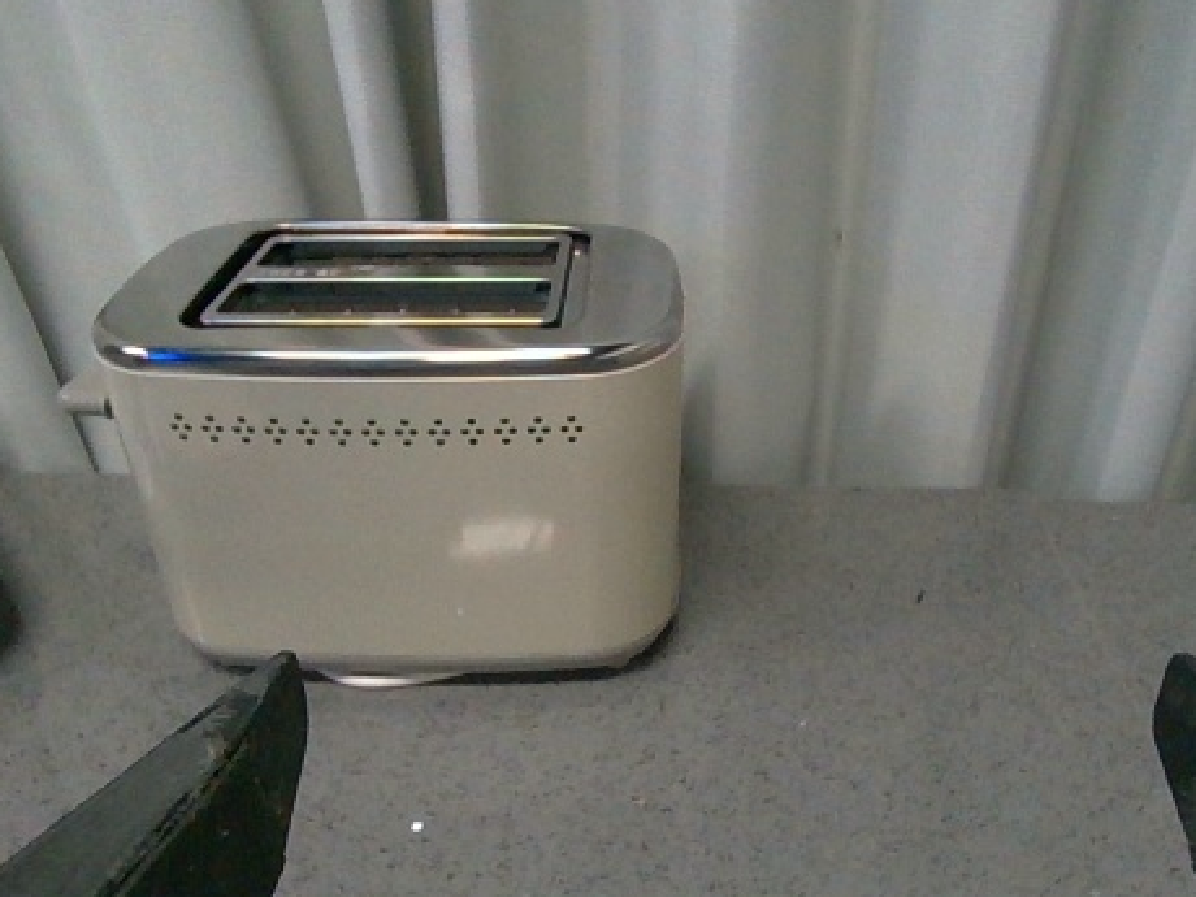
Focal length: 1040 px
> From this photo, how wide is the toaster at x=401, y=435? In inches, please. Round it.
9 inches
